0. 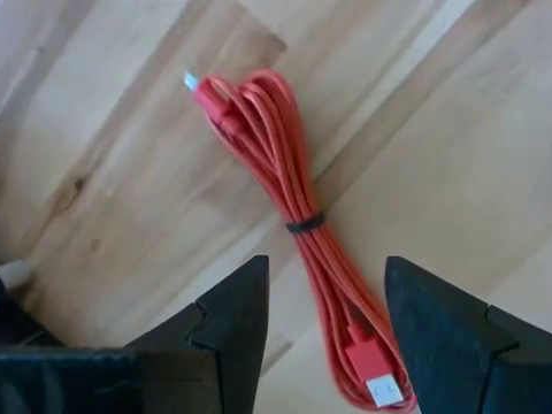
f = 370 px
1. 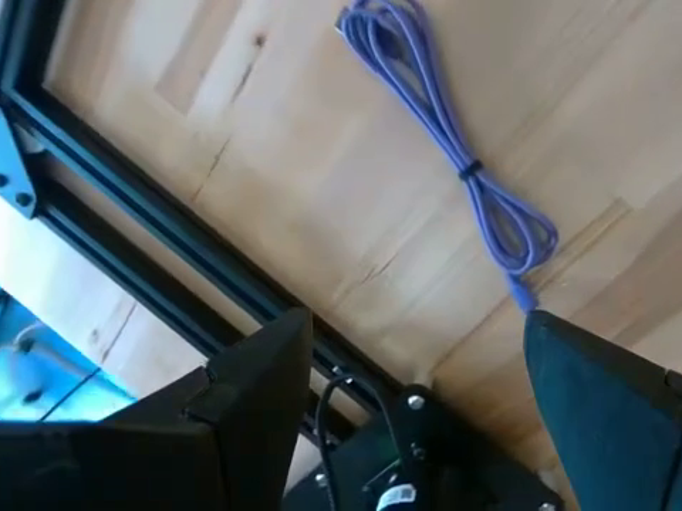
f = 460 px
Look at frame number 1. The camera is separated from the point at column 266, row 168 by 27.9 cm.
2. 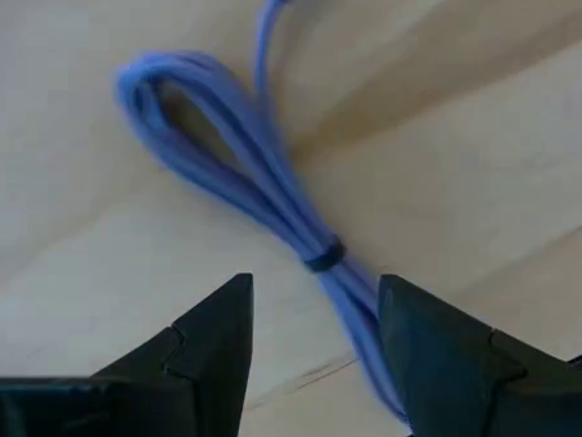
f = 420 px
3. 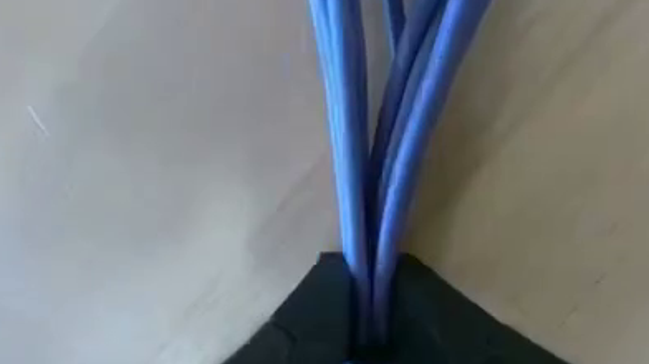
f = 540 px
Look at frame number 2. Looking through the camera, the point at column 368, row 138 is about 12.7 cm away.
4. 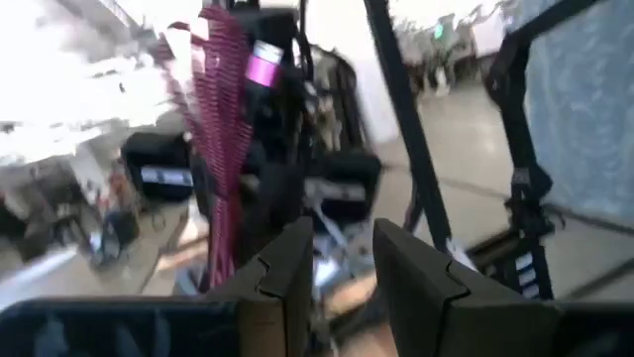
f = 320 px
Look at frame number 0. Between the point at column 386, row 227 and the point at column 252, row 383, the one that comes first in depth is the point at column 252, row 383.
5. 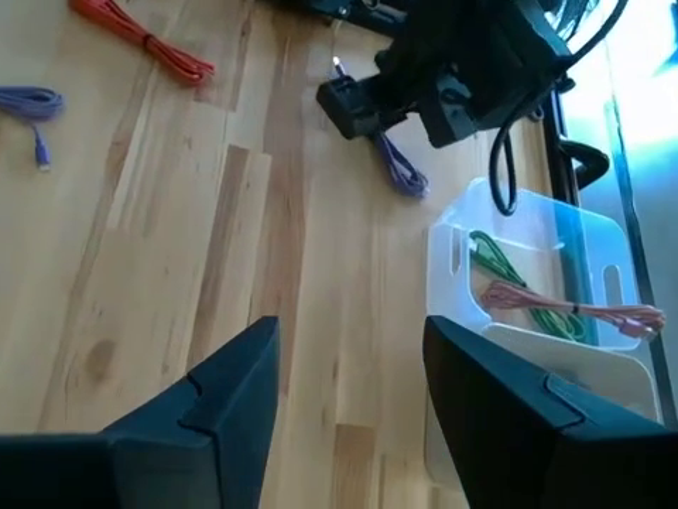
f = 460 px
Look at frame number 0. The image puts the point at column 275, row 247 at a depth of 17.0 cm.
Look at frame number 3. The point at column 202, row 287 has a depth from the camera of 8.8 cm.
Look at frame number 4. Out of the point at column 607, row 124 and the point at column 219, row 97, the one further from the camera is the point at column 607, row 124.
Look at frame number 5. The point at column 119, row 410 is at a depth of 33.7 cm.
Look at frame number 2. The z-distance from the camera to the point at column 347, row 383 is 16.4 cm.
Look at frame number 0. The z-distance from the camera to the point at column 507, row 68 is 14.5 cm.
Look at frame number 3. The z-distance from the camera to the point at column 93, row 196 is 8.4 cm.
